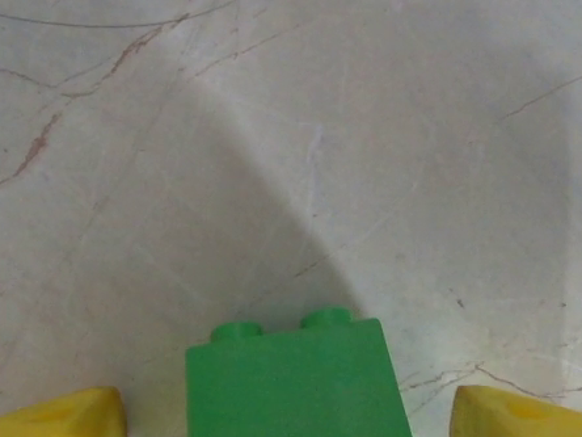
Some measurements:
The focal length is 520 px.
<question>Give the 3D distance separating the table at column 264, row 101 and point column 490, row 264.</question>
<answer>5.1cm</answer>
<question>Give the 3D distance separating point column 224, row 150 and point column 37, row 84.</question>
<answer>3.3cm</answer>
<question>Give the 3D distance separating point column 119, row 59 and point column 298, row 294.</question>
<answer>5.1cm</answer>
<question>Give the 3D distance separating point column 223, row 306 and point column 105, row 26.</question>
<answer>5.2cm</answer>
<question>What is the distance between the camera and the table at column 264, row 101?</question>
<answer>8.8cm</answer>
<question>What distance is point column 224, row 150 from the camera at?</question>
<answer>8.9cm</answer>
